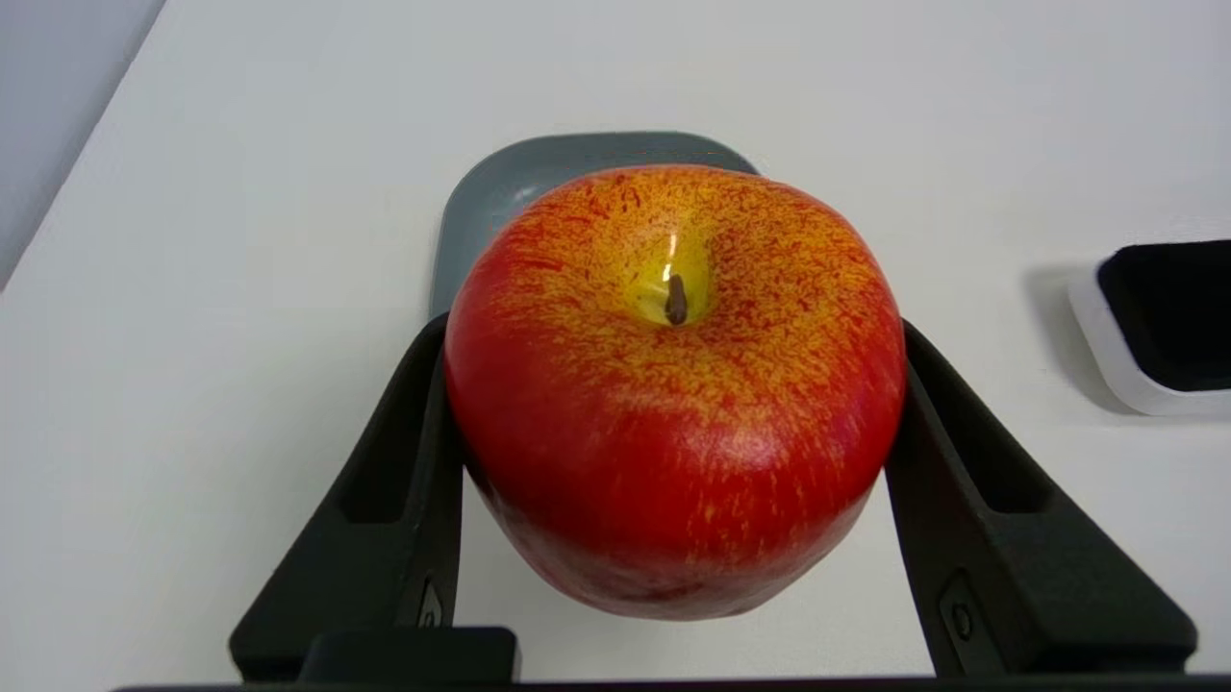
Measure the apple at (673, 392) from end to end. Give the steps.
Physical size ≈ 6.6 cm
Edge pixels: (447, 392), (903, 392)
Size in the image = 903 − 447 = 456 px
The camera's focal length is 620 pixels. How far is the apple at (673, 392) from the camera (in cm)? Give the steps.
Depth = focal length × physical size / size in the image = 620 × 6.6 / 456 = 9.0 cm
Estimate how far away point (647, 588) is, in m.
0.082
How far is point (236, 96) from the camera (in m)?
0.326
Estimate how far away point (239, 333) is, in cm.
25.9
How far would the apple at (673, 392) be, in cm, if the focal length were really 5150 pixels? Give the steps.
Depth = focal length × physical size / size in the image = 5150 × 6.6 / 456 = 74.5 cm
